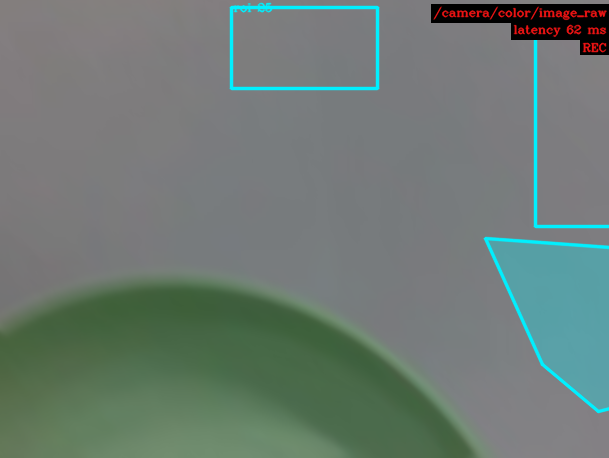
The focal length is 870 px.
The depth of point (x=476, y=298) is 42.0cm.
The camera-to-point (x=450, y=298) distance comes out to 42.6cm.
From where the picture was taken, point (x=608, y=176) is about 37.5cm away.
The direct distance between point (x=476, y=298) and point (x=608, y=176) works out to 8.6cm.
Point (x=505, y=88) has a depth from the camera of 38.5cm.
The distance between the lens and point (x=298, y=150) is 44.2cm.
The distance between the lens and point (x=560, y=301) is 40.1cm.
